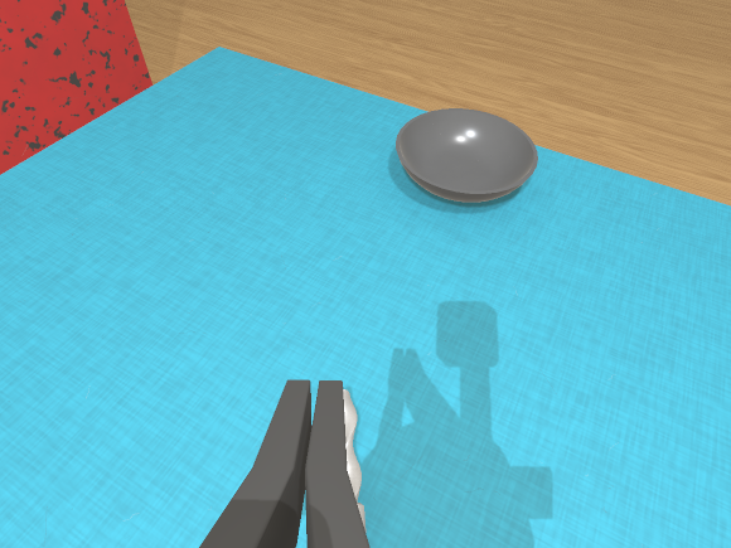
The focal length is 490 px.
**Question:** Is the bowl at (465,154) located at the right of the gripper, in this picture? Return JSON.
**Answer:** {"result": true}

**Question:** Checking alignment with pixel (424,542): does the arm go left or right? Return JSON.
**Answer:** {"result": "right"}

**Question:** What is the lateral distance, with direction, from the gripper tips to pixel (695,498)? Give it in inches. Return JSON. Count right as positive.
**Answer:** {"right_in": 6.7}

